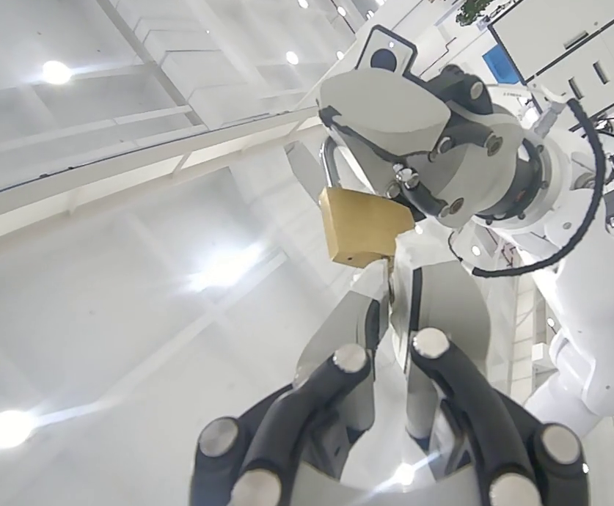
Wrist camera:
Prompt: Any idea how far the lock at 364,228 is from the key at 392,290 (meters)?
Response: 0.05 metres

Prompt: Relative to the camera, is the lock at 364,228 farther off than the key at 392,290? True or false?
Response: true

Prompt: point 195,12 vs point 517,471, which is further away
Response: point 195,12

Prompt: Find how much deeper point 499,347 is than point 270,251 in this image. Measure in meters.
Response: 0.93 metres

Prompt: Is point 94,365 more remote from the camera than point 12,481? True or false?
Response: true

